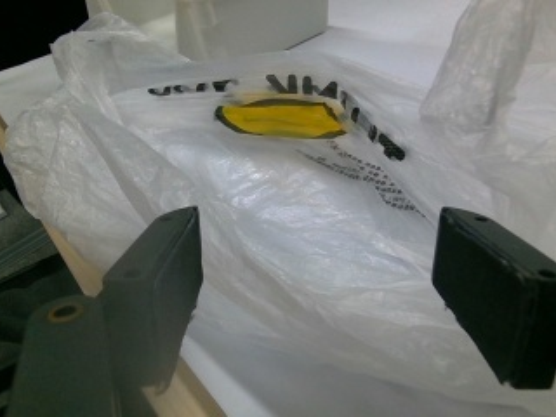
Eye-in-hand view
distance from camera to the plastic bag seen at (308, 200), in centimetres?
~21.8 centimeters
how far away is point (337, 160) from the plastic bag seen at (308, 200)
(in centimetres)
~3.6 centimeters
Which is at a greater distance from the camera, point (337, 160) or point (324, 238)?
point (337, 160)
